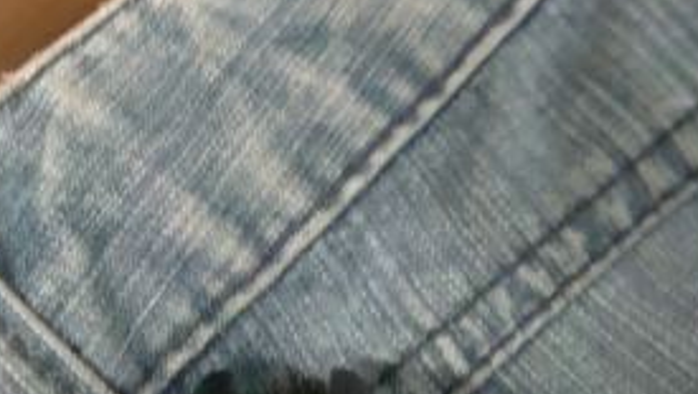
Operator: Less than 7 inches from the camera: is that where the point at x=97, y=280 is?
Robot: Yes.
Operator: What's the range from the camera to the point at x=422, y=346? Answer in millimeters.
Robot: Approximately 106 millimeters.
